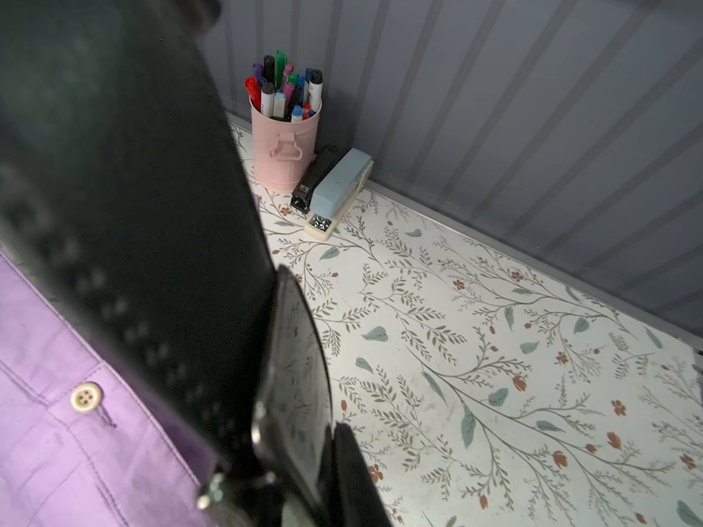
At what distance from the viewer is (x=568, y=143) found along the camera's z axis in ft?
1.327

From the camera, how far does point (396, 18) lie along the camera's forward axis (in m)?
0.374

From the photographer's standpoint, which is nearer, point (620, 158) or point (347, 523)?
point (347, 523)

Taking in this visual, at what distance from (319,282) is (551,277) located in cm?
34.3

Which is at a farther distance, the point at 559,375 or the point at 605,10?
the point at 559,375

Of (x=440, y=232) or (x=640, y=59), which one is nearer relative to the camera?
(x=640, y=59)

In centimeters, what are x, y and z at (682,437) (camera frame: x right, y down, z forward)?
(37.4, 18.7, 41.6)

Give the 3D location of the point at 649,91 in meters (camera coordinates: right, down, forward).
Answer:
(0.286, -0.156, 0.349)

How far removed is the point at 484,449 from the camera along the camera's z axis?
0.352m

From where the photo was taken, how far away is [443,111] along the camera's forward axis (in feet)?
1.406

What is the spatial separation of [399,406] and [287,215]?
272 millimetres

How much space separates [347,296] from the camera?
404mm

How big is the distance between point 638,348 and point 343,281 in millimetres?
397

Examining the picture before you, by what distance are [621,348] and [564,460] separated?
0.179 m

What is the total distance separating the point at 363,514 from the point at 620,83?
17.46 inches

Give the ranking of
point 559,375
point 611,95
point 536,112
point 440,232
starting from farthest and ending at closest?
1. point 440,232
2. point 559,375
3. point 536,112
4. point 611,95

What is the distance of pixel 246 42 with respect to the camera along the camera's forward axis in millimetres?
456

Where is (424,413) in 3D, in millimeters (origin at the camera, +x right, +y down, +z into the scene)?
(76, 152, 355)

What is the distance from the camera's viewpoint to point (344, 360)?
36.2cm

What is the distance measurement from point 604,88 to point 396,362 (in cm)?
34.2

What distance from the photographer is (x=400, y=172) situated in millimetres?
517

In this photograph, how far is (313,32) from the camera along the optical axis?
41.5 cm

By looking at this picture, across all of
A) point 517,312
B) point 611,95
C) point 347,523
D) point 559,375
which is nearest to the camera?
point 347,523
